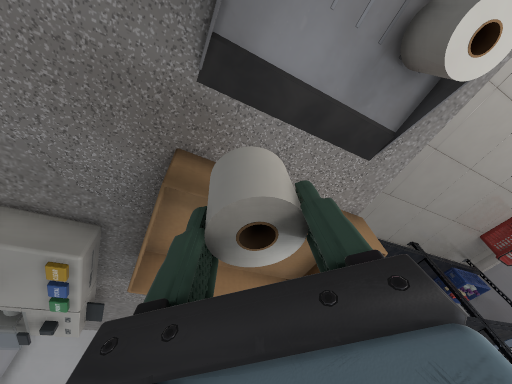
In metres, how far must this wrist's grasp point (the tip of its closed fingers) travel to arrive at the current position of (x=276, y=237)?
0.031

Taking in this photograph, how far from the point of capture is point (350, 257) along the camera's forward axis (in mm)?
76

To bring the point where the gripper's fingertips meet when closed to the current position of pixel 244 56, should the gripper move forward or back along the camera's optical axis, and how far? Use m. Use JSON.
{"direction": "forward", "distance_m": 0.052}

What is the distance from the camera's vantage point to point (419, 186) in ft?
5.249

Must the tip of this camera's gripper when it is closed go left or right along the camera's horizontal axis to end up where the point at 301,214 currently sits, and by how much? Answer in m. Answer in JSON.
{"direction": "right", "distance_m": 0.025}

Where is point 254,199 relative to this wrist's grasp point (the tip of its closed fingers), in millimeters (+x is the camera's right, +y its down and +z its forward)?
(0, -10, -44)

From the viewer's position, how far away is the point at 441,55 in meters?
0.178

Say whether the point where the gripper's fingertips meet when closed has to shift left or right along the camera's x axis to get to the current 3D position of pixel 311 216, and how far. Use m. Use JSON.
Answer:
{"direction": "right", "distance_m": 0.028}

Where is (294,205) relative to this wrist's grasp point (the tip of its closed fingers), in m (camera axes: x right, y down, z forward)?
(0.021, -0.006, -0.039)

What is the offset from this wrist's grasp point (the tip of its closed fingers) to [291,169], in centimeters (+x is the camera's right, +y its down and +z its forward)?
(4.9, -4.4, 14.4)

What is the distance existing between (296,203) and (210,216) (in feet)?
0.153

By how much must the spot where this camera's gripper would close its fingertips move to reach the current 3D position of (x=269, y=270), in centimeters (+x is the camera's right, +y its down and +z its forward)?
(2.7, 14.1, 27.6)

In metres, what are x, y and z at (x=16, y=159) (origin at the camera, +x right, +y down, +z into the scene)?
(-0.272, -0.037, 0.248)

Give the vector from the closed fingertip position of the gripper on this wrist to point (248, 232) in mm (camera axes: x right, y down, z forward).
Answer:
(-4, 13, -11)

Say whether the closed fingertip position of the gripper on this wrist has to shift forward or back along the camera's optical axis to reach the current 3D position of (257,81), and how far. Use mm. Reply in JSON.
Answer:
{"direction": "forward", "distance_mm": 69}

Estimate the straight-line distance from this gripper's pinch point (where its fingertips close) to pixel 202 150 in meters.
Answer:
0.145

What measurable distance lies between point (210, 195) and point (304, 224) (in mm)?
59

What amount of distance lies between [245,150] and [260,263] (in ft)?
0.248

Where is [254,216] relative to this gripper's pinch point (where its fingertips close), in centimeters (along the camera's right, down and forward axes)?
(0.0, 0.0, -3.7)

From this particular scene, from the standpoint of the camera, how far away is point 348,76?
22.9cm
